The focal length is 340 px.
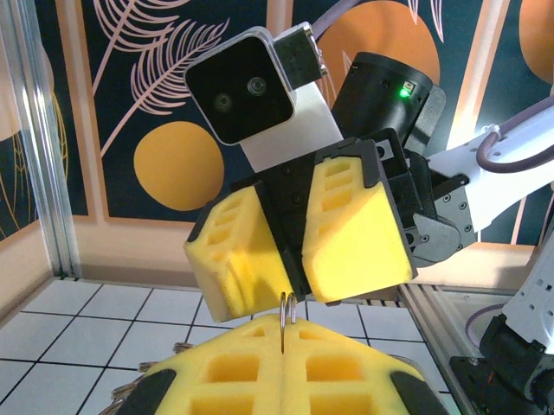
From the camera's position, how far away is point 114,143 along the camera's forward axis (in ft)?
2.141

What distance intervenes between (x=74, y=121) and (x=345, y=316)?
0.625 metres

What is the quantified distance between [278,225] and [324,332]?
91 millimetres

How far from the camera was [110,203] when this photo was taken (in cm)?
69.9

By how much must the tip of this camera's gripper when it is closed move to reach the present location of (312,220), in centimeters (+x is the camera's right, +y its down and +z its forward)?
(1.0, -3.1, 1.3)

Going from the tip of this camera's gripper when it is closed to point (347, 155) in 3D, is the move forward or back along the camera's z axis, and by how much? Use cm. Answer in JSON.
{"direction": "forward", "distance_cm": 4.7}

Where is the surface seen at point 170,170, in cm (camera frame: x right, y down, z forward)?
(-20.7, -7.6, 67.1)

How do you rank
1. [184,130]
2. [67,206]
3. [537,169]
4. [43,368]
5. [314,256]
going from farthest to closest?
[67,206]
[184,130]
[43,368]
[537,169]
[314,256]

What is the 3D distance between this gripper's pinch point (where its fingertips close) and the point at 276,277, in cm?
5.1

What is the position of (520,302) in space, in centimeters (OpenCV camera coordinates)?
(28.8, 10.9, 39.8)

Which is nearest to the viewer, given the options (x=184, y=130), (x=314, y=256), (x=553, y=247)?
(x=314, y=256)

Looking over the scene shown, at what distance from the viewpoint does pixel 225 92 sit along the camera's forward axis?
162 mm

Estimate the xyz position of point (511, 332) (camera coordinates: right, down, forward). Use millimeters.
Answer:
(285, 149, 410)

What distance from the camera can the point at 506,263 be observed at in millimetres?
726

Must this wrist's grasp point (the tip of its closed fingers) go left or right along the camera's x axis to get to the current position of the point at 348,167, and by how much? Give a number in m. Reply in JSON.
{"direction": "right", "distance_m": 0.027}

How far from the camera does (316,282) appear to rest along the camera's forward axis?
9.4cm

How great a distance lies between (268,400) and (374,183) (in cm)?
7.4

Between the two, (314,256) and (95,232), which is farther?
(95,232)

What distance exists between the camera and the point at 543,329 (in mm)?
370

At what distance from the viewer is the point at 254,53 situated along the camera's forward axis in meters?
0.151

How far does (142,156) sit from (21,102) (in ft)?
0.710

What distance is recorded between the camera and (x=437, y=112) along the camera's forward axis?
23.9 centimetres

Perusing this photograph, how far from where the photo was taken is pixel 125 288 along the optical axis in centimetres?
66.4

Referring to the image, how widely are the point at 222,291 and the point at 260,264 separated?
0.025 meters

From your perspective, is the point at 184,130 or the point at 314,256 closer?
the point at 314,256

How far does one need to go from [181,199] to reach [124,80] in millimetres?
240

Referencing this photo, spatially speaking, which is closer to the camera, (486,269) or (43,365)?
(43,365)
